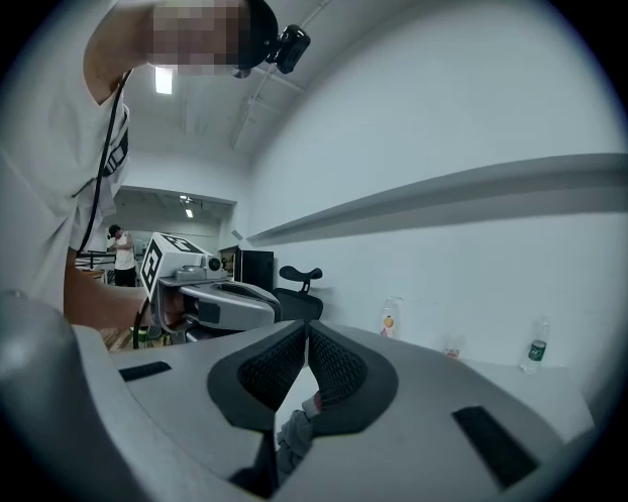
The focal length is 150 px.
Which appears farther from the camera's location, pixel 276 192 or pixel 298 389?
pixel 276 192

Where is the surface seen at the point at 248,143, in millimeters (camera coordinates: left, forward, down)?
(1079, 2141, -1797)

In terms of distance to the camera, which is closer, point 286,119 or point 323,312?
point 323,312

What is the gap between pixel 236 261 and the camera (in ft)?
3.935

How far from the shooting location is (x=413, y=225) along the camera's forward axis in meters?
0.666

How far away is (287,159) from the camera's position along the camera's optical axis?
138.8 centimetres

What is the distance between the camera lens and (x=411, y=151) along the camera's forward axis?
528mm

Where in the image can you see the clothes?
(294, 431)

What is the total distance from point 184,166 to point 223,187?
28.40 inches

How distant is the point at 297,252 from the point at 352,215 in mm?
652

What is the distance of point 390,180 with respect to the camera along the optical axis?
614mm

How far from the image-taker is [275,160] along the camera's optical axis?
160.7 centimetres

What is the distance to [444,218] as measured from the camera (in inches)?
21.67

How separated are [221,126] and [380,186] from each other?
271.8 cm

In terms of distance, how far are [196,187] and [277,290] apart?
210.7 cm

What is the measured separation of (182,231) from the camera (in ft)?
13.267

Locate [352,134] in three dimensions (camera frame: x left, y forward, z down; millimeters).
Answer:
(-236, 778, -694)

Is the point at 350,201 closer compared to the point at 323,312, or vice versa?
the point at 350,201
